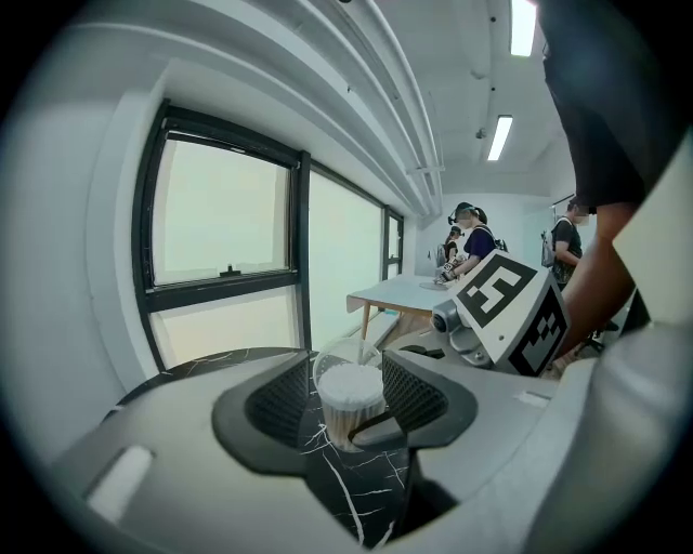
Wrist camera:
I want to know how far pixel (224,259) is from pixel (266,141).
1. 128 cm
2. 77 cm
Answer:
2. 77 cm
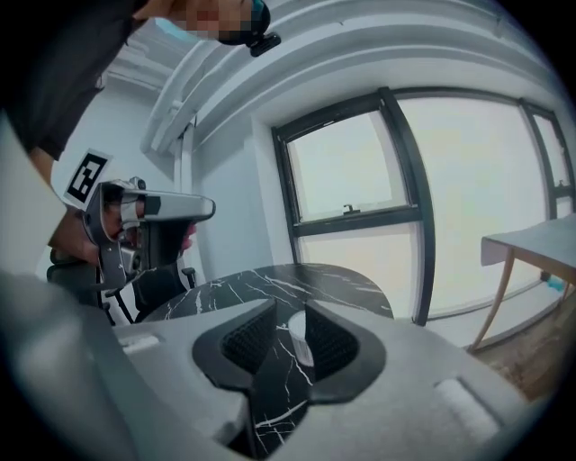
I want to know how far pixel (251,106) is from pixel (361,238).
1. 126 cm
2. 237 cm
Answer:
1. 126 cm
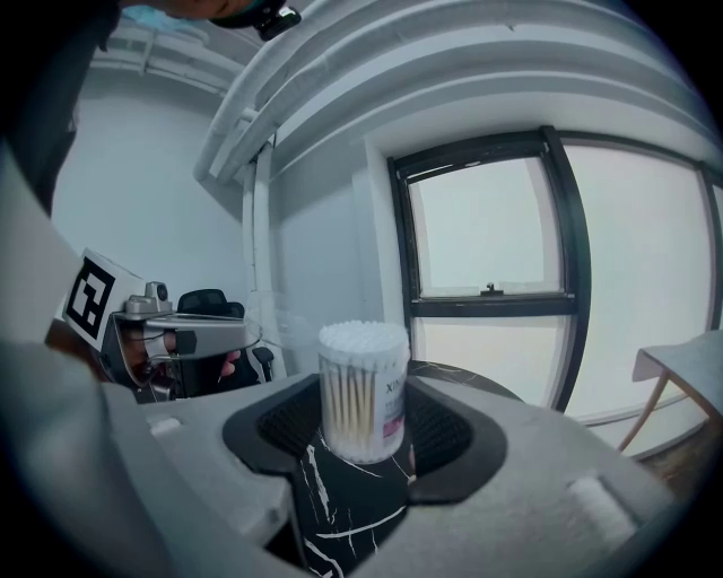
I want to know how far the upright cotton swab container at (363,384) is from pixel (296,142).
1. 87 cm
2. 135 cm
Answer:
2. 135 cm
